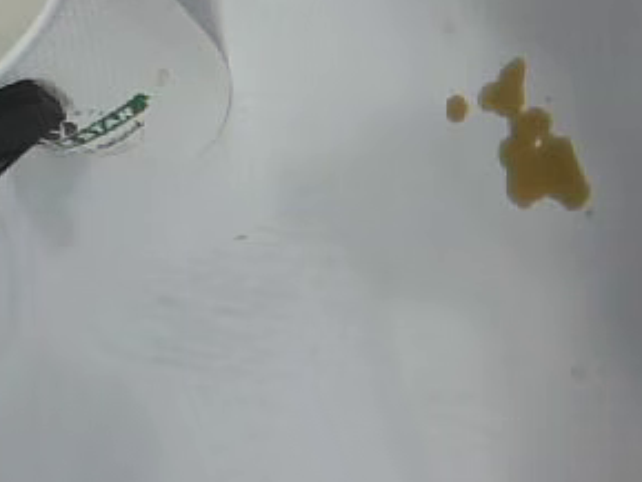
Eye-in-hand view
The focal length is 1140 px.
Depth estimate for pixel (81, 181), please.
Roughly 47.9 centimetres
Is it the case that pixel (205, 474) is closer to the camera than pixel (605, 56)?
No
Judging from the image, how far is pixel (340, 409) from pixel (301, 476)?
Roughly 3.1 centimetres
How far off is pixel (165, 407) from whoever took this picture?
Roughly 44.7 centimetres
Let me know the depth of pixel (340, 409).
Roughly 39.2 centimetres
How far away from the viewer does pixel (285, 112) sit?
Roughly 41.0 centimetres
